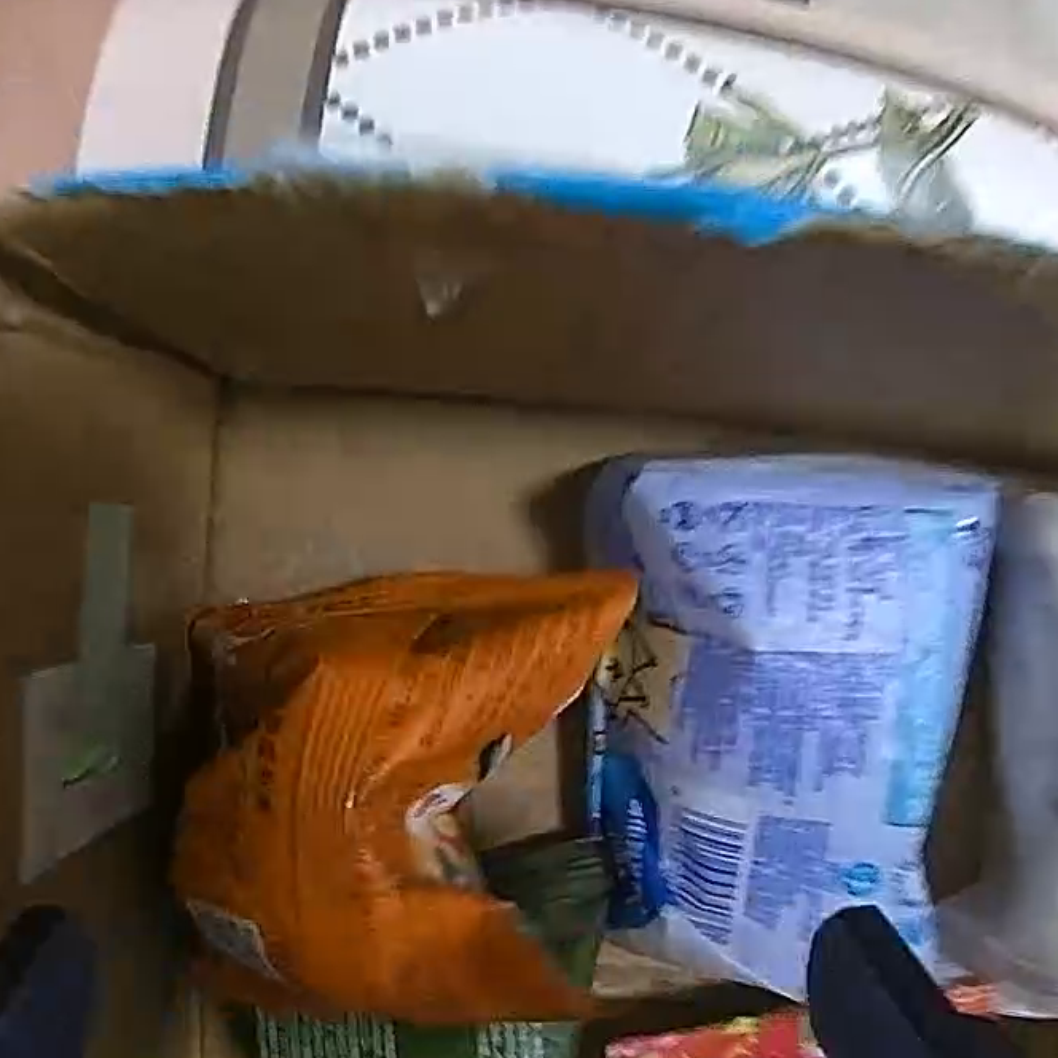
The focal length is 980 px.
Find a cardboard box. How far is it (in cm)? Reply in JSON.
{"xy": [222, 403], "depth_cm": 18.1}
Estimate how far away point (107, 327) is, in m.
0.123
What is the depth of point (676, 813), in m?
0.162
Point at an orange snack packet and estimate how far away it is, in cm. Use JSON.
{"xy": [329, 878], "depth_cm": 13.6}
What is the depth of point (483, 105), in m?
0.179
